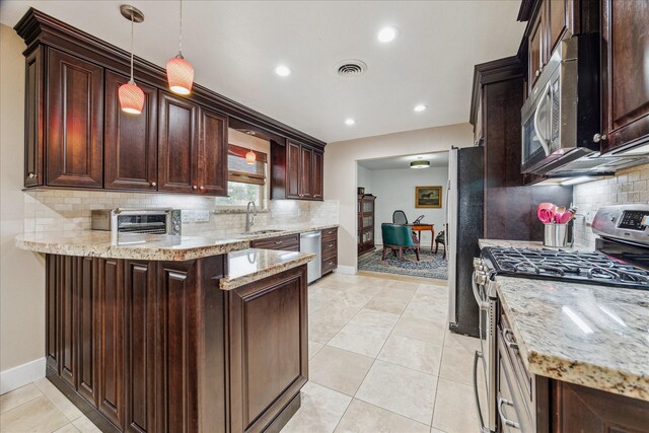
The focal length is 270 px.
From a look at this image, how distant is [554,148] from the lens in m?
1.22

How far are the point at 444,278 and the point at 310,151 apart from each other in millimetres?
3227

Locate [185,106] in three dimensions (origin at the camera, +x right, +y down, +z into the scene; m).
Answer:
(-1.42, -1.11, 2.71)

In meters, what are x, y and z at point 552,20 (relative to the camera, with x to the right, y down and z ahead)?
(1.20, -1.03, 1.40)

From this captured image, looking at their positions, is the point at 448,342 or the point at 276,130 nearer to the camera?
the point at 448,342

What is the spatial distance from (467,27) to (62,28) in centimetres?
286

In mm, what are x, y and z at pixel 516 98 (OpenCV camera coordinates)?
(1710, -1047, 2369)

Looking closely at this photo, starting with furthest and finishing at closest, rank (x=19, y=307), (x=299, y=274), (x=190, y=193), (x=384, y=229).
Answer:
(x=384, y=229), (x=190, y=193), (x=19, y=307), (x=299, y=274)

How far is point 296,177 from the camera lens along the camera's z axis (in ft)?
14.7

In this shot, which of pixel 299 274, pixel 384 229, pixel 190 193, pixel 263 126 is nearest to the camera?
pixel 299 274

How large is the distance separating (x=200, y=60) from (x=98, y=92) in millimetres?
823

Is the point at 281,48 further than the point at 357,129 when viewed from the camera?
No

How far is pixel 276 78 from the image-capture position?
8.74ft

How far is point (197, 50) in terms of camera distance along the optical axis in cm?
219

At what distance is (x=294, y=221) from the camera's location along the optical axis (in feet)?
16.4

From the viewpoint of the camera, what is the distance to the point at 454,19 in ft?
6.08

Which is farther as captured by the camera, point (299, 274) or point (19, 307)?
point (19, 307)

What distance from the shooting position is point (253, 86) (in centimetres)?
283

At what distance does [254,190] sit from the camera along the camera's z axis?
421 centimetres

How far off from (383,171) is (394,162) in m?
1.43

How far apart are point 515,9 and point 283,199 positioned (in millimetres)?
3360

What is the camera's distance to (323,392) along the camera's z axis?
5.94 feet

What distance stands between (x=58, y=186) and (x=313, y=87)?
2.33 m
